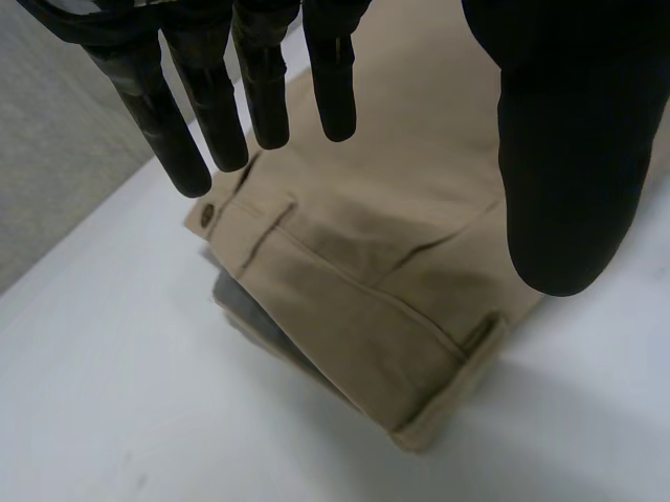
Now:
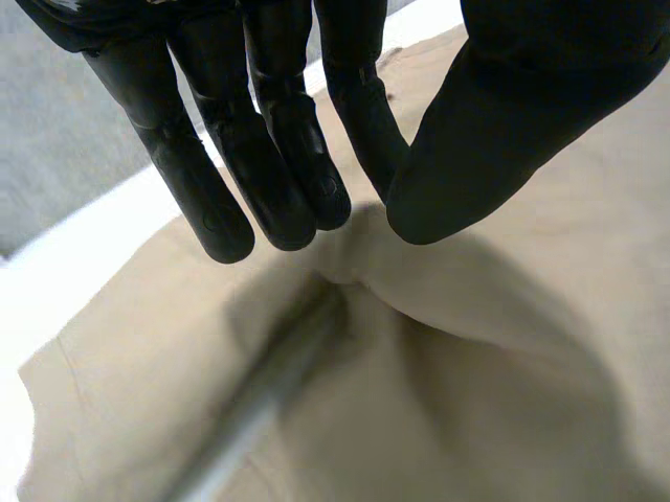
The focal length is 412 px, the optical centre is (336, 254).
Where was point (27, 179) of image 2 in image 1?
out of view
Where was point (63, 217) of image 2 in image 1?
out of view
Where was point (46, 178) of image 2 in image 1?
out of view
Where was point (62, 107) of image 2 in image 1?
out of view
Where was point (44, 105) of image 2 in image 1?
out of view
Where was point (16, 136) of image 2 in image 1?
out of view
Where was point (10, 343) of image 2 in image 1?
out of view
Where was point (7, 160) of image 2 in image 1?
out of view
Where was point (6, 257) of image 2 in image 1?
out of view
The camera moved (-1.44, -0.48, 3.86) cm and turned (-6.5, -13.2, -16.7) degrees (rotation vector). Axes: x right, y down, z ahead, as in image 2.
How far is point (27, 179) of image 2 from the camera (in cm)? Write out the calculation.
Match in image 1: out of view, so can't triangulate
Depth by eye ≈ 64.6 cm
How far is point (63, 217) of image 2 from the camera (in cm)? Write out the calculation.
Match in image 1: out of view, so can't triangulate
Depth by eye ≈ 68.4 cm
